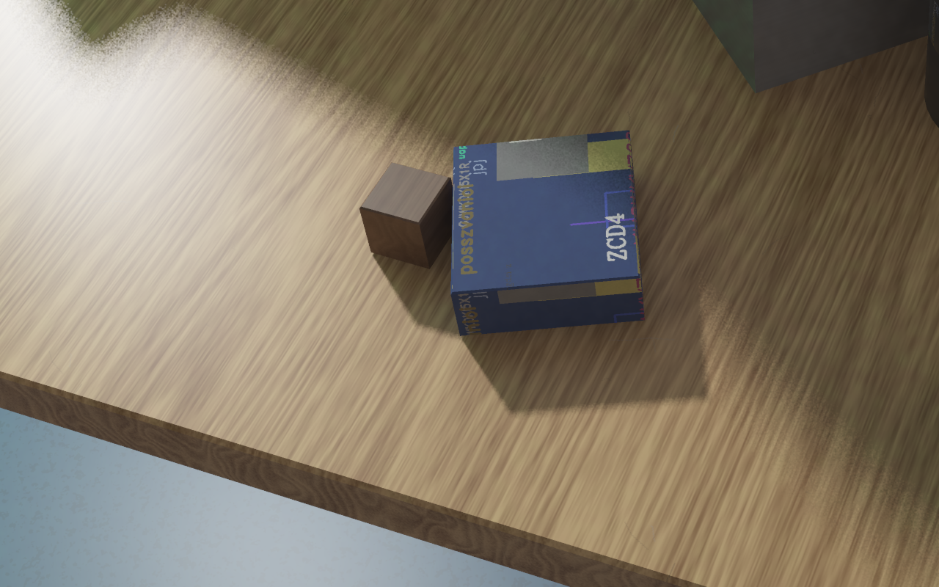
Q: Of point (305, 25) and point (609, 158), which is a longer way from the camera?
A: point (305, 25)
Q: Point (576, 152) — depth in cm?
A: 78.1
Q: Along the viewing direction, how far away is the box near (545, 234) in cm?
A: 75.2
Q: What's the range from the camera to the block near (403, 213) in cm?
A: 76.9
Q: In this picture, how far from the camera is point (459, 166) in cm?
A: 78.5
